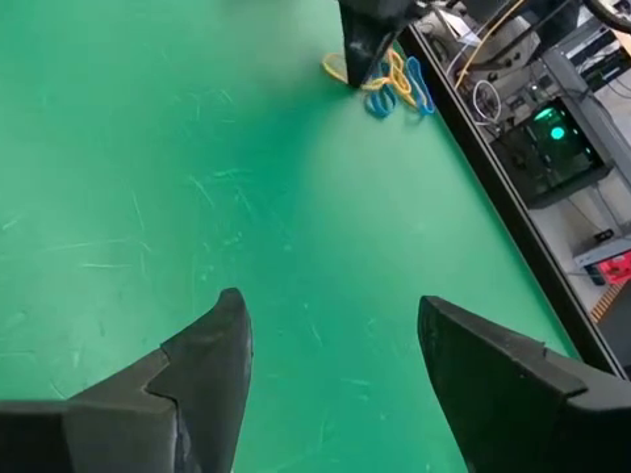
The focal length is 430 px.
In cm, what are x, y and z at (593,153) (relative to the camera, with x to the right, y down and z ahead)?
(150.1, -45.1, 232.8)

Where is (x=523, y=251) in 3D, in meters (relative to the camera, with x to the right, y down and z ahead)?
(0.203, 0.015, 0.420)

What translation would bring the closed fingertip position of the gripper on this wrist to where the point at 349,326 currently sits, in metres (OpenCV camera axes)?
(0.012, 0.033, 0.139)

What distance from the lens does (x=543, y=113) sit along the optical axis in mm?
2464

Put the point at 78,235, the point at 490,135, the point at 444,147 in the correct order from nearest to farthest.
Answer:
the point at 78,235
the point at 444,147
the point at 490,135

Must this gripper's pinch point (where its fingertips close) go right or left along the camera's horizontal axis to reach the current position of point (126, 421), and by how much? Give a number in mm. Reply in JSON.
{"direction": "left", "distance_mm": 27}

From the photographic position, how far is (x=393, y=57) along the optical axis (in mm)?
442

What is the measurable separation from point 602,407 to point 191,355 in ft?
0.20

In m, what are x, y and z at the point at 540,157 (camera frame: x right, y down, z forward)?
(1.312, -0.464, 2.509)

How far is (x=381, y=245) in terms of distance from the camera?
30.0cm

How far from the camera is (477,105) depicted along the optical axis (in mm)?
2774

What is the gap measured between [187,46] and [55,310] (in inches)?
7.45

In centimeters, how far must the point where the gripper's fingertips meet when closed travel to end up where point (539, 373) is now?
5.0

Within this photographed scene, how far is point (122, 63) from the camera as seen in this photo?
0.24 meters

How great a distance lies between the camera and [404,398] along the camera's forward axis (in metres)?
0.25

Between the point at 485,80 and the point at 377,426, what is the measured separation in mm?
2979

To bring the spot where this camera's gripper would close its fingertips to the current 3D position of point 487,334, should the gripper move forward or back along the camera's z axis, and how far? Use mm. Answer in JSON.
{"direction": "back", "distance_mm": 27}

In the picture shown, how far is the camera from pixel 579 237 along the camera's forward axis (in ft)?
9.35

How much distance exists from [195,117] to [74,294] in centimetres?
12.8

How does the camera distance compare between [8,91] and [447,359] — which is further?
[8,91]

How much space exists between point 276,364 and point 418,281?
136mm

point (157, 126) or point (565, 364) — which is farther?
point (157, 126)

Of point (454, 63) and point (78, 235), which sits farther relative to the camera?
point (454, 63)

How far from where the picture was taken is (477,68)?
2.86 meters

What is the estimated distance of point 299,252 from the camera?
0.823ft

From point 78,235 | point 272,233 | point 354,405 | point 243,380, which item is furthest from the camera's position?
point 272,233

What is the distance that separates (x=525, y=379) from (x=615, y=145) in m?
2.73
